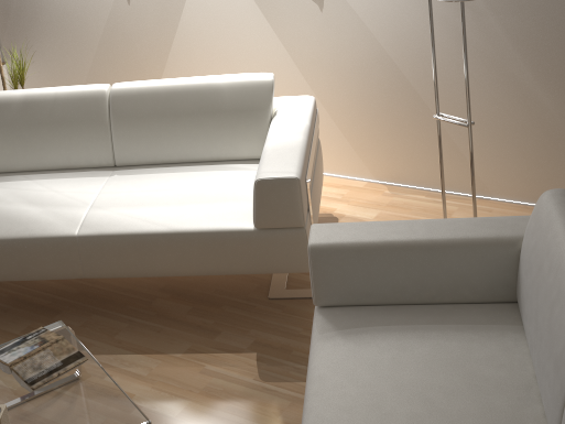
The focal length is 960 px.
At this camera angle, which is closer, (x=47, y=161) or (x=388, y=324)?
(x=388, y=324)

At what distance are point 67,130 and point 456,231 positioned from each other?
192 centimetres

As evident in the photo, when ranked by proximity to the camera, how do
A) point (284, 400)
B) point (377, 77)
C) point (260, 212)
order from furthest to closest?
point (377, 77)
point (260, 212)
point (284, 400)

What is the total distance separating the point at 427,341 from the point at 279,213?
91 cm

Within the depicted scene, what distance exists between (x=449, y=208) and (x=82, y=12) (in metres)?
2.32

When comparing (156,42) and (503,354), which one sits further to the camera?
(156,42)

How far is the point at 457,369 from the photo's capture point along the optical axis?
2.72 meters

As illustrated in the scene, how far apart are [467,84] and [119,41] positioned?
230cm

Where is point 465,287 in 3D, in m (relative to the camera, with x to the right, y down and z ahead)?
(0.54, 0.22, 3.02)

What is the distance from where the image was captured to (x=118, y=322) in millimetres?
3859

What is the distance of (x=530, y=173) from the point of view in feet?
14.2

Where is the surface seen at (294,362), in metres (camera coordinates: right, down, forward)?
(0.04, 0.52, 3.52)

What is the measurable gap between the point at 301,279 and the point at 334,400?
54.0 inches

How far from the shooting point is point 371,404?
2628 mm

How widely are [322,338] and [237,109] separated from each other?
1431 mm

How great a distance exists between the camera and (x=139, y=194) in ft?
12.9

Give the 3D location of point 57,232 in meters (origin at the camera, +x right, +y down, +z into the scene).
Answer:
(-0.87, 0.08, 3.74)

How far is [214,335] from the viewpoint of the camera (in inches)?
146

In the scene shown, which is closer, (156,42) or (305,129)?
(305,129)

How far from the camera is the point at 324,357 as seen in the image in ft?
9.36

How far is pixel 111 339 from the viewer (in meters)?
3.75

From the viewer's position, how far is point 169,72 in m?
5.14

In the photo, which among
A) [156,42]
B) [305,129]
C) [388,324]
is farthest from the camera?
[156,42]
